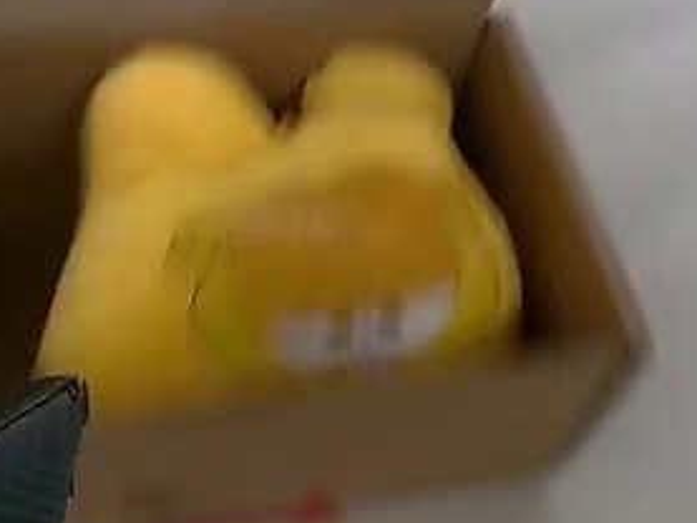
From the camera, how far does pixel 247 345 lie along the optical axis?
0.595 ft

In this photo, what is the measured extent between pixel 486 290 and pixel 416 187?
0.080ft

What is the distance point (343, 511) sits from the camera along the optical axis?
207 mm

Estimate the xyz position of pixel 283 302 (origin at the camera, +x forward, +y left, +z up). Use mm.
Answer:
(183, 12, -8)

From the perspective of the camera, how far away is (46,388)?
98 mm

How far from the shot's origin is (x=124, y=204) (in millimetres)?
196

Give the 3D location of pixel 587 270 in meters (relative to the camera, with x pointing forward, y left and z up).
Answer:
(0.199, -0.047, -0.002)

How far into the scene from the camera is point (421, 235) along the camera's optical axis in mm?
190

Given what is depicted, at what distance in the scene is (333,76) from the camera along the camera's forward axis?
22.3 cm

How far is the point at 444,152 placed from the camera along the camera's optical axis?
0.21 m

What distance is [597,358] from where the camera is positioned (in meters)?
0.18

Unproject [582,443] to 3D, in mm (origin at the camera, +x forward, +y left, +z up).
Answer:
(217, -51, -40)

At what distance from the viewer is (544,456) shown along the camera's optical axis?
0.682 feet
